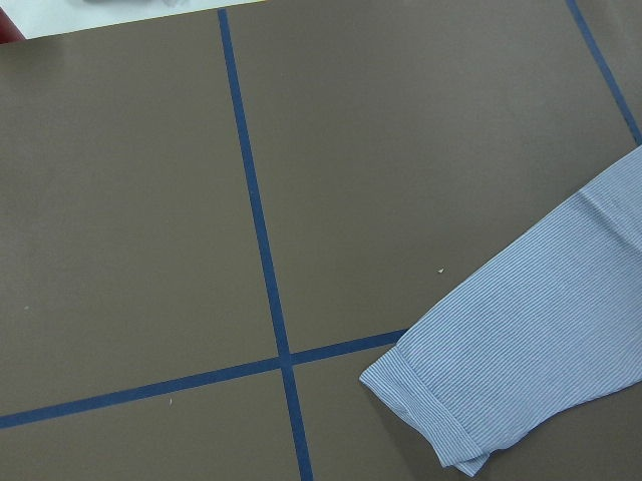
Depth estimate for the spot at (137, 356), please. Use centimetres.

The camera is 40.5 centimetres from the spot at (137, 356).

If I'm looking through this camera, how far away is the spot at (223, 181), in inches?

Roughly 18.1 inches from the viewpoint.

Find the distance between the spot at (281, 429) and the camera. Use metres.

Estimated at 0.388 metres.

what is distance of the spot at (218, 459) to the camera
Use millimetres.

Approximately 380 millimetres.

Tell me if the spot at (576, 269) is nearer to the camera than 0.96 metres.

yep

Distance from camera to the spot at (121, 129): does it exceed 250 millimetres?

yep

